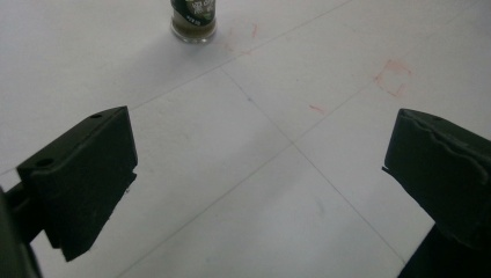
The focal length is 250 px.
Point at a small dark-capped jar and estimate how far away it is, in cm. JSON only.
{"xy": [192, 19], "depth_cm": 20.6}
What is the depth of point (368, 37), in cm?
26.6
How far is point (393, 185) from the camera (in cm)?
18.7
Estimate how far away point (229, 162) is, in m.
0.176
